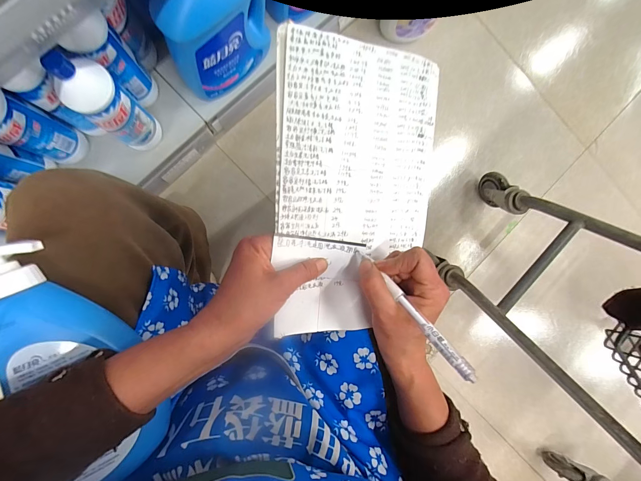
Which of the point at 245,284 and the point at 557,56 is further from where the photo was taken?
the point at 557,56

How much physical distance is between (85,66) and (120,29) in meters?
0.144

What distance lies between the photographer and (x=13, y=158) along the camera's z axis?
518 mm

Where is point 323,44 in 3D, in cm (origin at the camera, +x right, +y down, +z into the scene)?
(0.3, -17.8, 27.9)

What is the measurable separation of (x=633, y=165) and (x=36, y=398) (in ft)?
4.531

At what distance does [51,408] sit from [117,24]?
0.573 meters

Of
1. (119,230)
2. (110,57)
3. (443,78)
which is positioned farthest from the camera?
(443,78)

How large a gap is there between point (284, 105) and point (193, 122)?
471mm

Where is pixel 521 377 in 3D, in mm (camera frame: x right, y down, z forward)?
(566, 385, 864)

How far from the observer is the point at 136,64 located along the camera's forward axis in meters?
0.546

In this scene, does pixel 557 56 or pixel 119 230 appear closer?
pixel 119 230

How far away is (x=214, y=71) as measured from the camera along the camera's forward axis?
57.0cm

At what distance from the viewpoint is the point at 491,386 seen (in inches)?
33.98

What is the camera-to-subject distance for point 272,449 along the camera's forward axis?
28.9cm

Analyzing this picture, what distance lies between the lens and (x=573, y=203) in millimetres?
891

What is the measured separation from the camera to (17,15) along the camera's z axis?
290 millimetres

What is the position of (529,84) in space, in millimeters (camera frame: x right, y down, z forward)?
(610, -455, 897)

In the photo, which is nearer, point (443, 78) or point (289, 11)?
point (289, 11)

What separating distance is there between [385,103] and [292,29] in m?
0.107

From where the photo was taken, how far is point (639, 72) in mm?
987

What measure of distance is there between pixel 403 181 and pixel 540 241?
0.799m

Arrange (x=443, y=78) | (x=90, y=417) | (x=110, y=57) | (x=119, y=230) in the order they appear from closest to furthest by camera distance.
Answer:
(x=90, y=417) < (x=119, y=230) < (x=110, y=57) < (x=443, y=78)

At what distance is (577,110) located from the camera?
905mm
